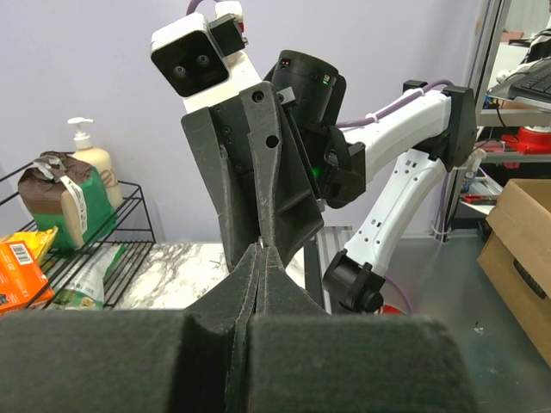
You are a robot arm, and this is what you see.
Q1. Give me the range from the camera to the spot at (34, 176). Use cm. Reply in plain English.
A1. The photo places the spot at (34, 176) at a depth of 56.5 cm.

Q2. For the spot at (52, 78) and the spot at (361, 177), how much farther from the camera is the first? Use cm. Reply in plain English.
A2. The spot at (52, 78) is farther from the camera than the spot at (361, 177) by 32.7 cm.

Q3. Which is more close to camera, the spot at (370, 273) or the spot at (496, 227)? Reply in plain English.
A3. Looking at the spot at (370, 273) and the spot at (496, 227), what sits nearer the lens is the spot at (370, 273).

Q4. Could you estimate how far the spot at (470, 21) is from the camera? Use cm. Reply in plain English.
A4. In camera coordinates, the spot at (470, 21) has a depth of 61.1 cm.

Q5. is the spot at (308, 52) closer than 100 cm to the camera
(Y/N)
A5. Y.

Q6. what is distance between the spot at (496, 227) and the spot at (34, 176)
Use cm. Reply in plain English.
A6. The real-world distance between the spot at (496, 227) and the spot at (34, 176) is approximately 82.6 cm.

